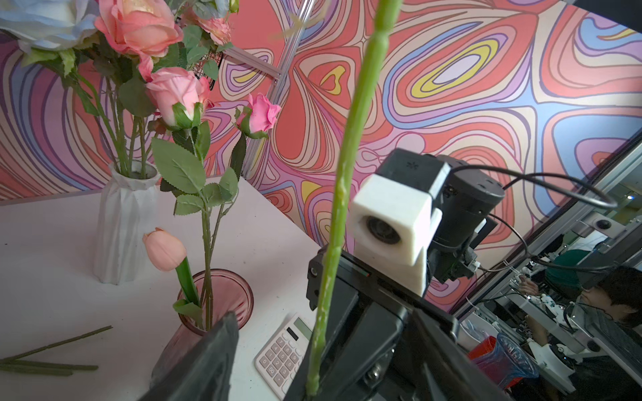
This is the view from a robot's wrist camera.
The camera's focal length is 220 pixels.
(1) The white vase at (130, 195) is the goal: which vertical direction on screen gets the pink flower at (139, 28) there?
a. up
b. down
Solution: b. down
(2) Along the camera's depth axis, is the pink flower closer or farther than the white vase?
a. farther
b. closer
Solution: b. closer
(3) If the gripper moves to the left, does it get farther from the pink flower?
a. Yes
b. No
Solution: b. No
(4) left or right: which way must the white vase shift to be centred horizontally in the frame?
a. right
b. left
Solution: a. right
